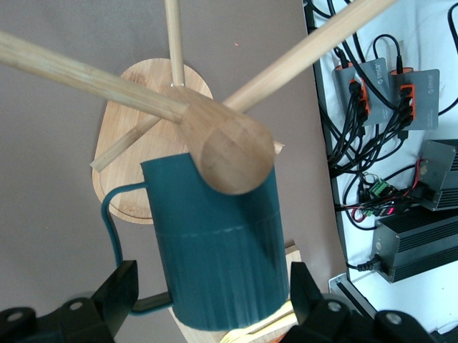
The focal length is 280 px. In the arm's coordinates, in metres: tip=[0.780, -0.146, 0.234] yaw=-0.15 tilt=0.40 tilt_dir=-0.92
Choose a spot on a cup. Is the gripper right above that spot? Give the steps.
Cup: pixel (214, 243)
Spot straight below the gripper: (213, 279)
Gap right in the picture ≈ -0.002 m
Gap up in the picture ≈ 0.036 m
Picture right, in the arm's axes = (cos(yaw), sin(yaw)) = (cos(-0.15), sin(-0.15)) = (0.989, -0.149)
Picture up, in the arm's axes = (-sin(yaw), cos(yaw)) = (0.149, 0.989)
Move = gap right · picture right + gap up · picture up = -0.002 · (0.989, -0.149) + 0.036 · (0.149, 0.989) = (0.003, 0.036) m
Goal = tip + move = (0.780, -0.146) + (0.003, 0.036) = (0.783, -0.110) m
Length of the move = √(0.003² + 0.036²) = 0.036 m
Lined up (within 0.02 m)? 0.036 ≥ 0.02, so no
